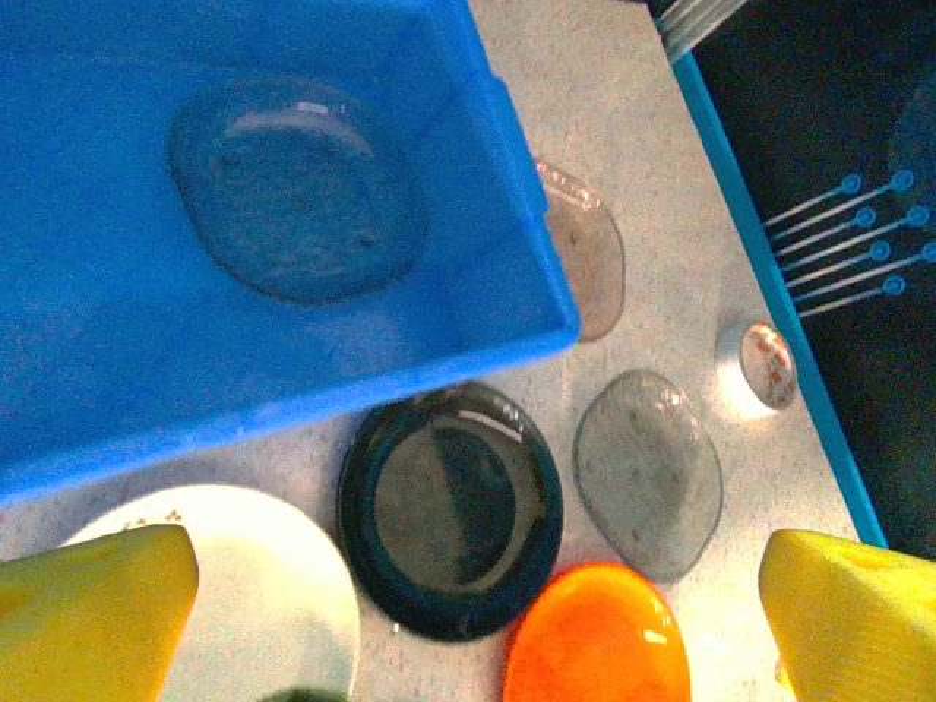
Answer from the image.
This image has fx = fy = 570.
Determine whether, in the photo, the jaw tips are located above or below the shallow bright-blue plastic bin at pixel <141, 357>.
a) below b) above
a

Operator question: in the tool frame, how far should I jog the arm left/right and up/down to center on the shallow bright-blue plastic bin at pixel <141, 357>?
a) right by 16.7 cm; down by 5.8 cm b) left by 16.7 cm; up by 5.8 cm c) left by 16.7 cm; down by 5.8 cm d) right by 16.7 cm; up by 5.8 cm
c

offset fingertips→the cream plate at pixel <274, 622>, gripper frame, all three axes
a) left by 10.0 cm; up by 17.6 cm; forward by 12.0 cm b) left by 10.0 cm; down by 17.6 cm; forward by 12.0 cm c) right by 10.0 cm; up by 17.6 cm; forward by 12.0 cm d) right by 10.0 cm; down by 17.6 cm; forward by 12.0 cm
b

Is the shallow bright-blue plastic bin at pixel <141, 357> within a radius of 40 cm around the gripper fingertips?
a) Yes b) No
a

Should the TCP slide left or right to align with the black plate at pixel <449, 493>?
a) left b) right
a

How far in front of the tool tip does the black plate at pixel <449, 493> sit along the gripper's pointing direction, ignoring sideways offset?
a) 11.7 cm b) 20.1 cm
b

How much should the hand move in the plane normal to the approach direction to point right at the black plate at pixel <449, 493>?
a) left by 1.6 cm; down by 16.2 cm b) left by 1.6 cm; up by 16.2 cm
a

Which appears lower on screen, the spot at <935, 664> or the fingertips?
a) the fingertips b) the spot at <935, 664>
b

